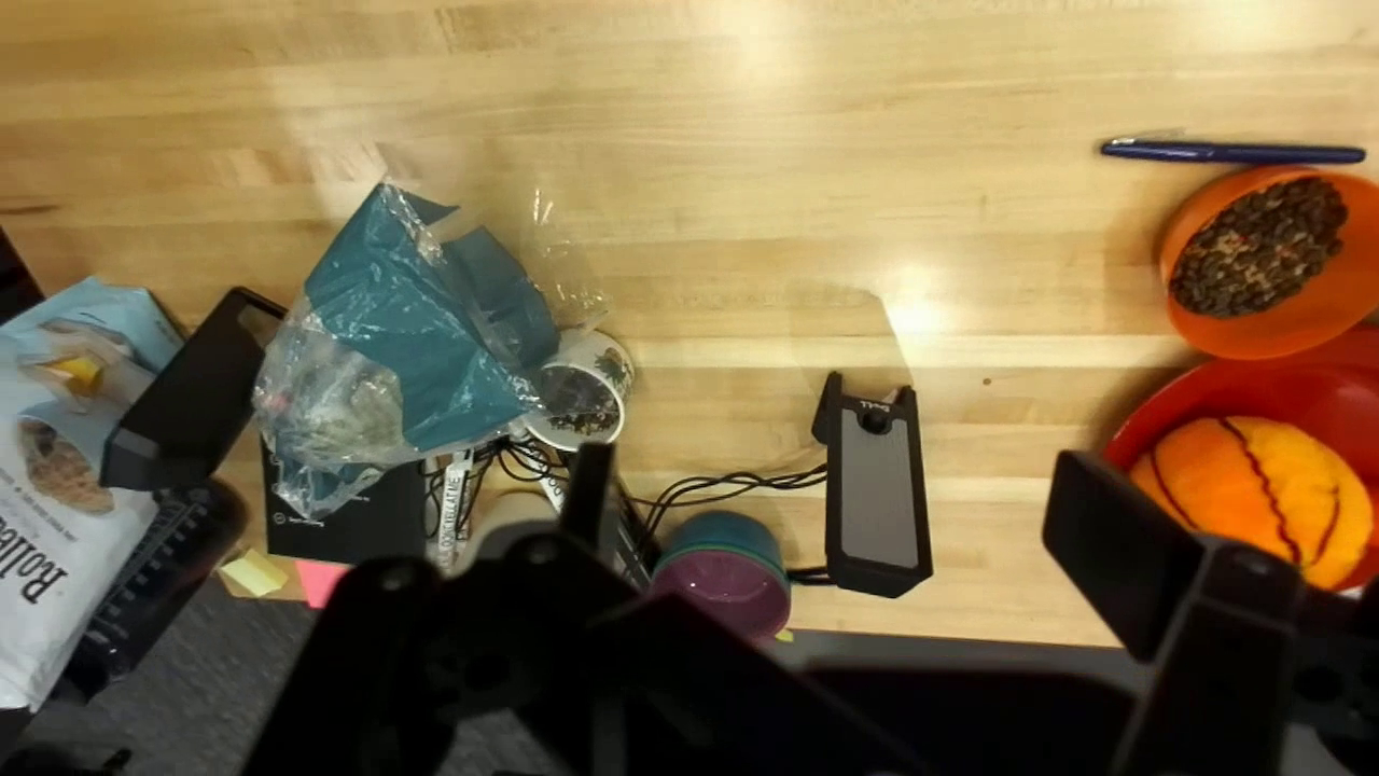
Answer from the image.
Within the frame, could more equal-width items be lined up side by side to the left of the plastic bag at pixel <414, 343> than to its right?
No.

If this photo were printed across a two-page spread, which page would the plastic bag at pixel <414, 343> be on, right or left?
Left.

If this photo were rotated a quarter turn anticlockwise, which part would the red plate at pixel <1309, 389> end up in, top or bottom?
Top.

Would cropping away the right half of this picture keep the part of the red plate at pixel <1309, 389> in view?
No.

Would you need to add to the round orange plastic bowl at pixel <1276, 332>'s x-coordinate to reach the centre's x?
No.

